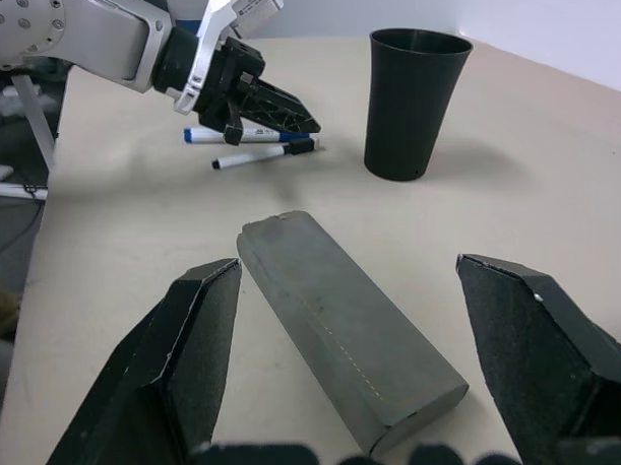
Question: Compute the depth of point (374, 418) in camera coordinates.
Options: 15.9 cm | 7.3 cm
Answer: 15.9 cm

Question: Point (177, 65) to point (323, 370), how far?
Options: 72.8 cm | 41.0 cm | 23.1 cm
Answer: 23.1 cm

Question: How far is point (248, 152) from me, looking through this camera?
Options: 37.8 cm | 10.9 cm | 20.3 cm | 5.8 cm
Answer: 37.8 cm

